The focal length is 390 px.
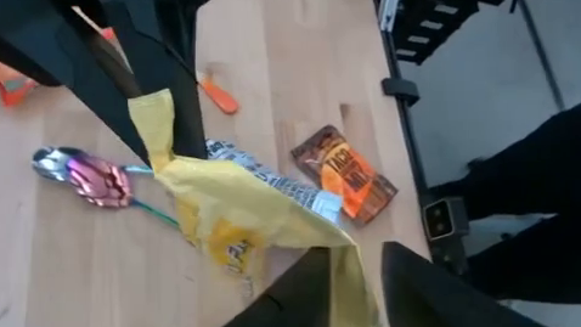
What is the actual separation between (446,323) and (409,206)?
1.479 feet

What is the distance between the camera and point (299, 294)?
0.07 m

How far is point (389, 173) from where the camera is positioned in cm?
50.5

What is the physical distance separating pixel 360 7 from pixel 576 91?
2.16m

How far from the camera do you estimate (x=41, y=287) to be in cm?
34.5

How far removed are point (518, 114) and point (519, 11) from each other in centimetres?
78.5

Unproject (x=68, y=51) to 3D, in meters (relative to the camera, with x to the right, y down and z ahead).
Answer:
(-0.062, -0.031, 0.116)

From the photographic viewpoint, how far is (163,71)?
0.12 meters

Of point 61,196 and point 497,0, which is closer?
point 61,196

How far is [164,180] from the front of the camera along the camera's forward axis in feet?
0.36

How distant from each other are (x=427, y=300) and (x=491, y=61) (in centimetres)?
225.8

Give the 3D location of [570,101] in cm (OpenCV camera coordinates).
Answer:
(154.5, -34.4, 208.1)

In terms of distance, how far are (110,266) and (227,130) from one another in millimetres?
187

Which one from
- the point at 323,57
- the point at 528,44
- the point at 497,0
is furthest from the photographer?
the point at 528,44

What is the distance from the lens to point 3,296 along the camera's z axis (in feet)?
1.10

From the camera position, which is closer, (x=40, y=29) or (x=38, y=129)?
(x=40, y=29)

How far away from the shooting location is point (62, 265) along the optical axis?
14.04 inches

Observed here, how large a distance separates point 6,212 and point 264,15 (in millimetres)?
376

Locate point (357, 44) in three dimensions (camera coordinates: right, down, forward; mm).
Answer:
(100, -174, 580)

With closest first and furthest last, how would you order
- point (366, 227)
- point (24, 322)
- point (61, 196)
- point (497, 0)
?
point (24, 322)
point (61, 196)
point (366, 227)
point (497, 0)

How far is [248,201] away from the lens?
104 mm

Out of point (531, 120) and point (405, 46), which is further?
point (531, 120)

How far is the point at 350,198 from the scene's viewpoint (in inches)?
17.87
